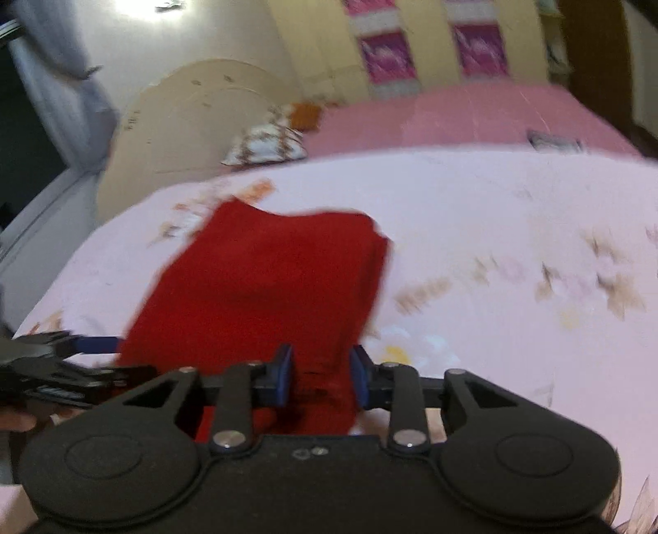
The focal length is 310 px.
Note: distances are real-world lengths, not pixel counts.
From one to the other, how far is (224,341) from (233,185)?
344mm

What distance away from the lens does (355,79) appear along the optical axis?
2.091 m

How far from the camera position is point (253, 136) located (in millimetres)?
1318

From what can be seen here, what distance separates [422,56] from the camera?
176.9 cm

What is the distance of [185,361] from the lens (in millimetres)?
199

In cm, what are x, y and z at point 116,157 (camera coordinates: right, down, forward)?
(-88.8, -53.7, 100.2)

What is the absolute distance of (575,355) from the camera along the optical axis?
0.137m

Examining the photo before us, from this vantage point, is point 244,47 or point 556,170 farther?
point 244,47

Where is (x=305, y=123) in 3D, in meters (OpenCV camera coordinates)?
(-0.125, -0.962, 1.665)

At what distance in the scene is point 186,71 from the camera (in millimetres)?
1228

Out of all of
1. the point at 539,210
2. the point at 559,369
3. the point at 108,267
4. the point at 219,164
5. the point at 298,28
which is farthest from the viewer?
the point at 298,28

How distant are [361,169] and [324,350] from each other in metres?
0.260

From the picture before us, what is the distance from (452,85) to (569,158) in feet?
7.327

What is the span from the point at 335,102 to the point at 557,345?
8.780 ft

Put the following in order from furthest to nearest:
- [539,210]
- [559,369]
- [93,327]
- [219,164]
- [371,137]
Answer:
[219,164] > [371,137] > [93,327] > [539,210] > [559,369]

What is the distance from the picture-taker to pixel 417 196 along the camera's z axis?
28.9 centimetres

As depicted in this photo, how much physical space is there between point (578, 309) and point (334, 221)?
213mm

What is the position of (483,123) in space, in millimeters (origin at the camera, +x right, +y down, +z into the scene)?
(573, -585, 904)

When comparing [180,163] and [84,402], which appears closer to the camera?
[84,402]

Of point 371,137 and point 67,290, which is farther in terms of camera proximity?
point 371,137

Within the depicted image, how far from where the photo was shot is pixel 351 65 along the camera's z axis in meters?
2.007

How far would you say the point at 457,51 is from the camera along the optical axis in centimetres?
164.1

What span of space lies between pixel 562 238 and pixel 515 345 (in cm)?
11.4
